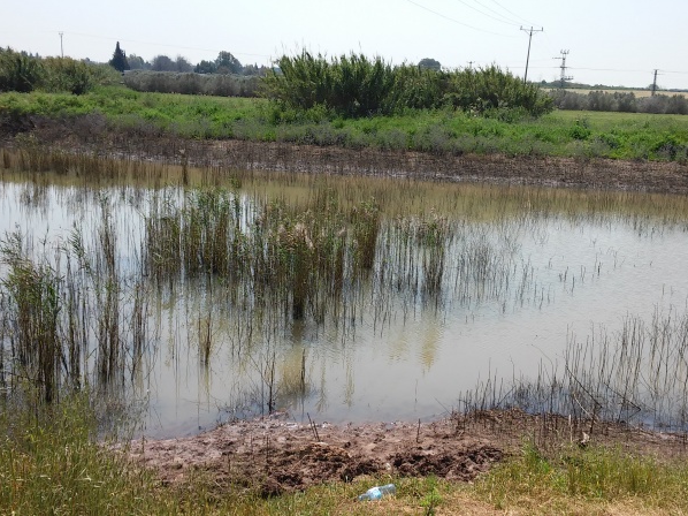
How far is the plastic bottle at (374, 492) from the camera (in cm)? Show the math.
Endpoints: (358, 496), (396, 489)
Physical span: about 24.5 cm
Apparent span = sqrt((396 - 358)^2 + (496 - 489)^2) = 39 px
Focal length: about 740 px
Depth = focal length * physical span / apparent span = 740 * 24.5 / 39 = 464.9 cm
